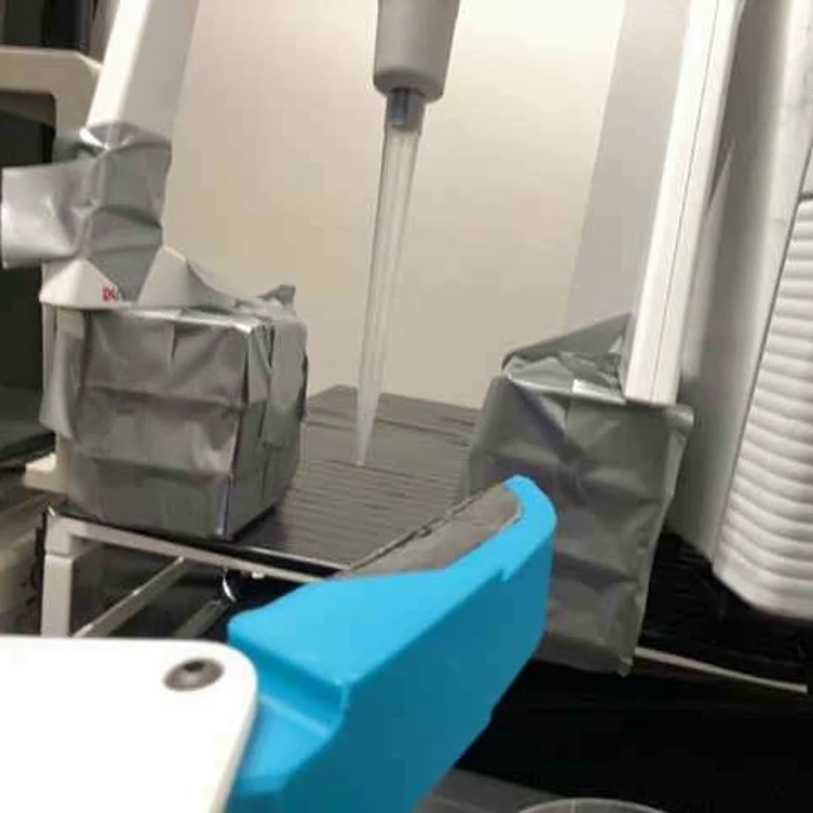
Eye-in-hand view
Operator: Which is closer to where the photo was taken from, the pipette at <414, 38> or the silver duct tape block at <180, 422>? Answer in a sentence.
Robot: Of the pipette at <414, 38> and the silver duct tape block at <180, 422>, the one in front from the camera's view is the pipette.
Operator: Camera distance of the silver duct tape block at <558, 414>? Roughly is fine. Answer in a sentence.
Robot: Along the camera's viewing axis, the silver duct tape block at <558, 414> is 31 cm out.
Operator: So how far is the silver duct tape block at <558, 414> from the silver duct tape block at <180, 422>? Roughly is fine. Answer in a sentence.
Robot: distance from the silver duct tape block at <558, 414> to the silver duct tape block at <180, 422> is roughly 19 cm
